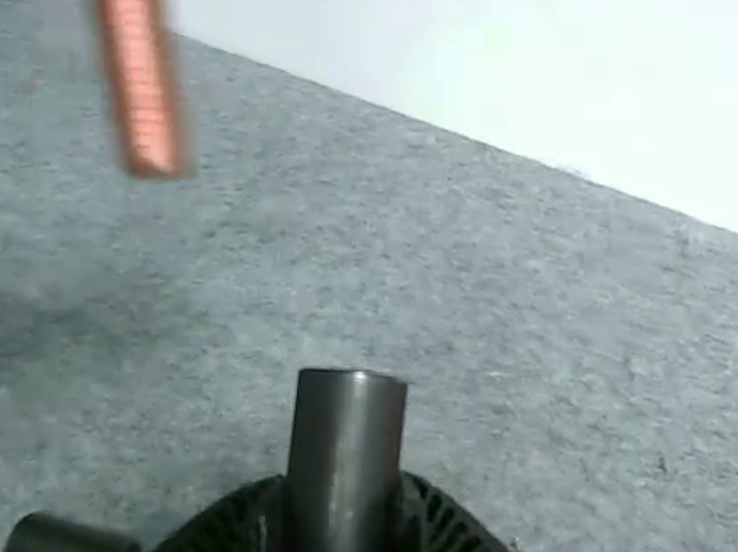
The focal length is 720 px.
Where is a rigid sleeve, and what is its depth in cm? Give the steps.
Pixel: (344, 455)
Endpoints: (286, 480), (396, 488)
Apparent size = sqrt((396 - 286)^2 + (488 - 480)^2) = 110 px
Physical size: about 1.9 cm
Depth = focal length * physical size / apparent size = 720 * 1.9 / 110 = 12.4 cm
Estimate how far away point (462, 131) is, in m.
0.481
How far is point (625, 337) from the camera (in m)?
0.327
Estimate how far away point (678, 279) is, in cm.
36.8
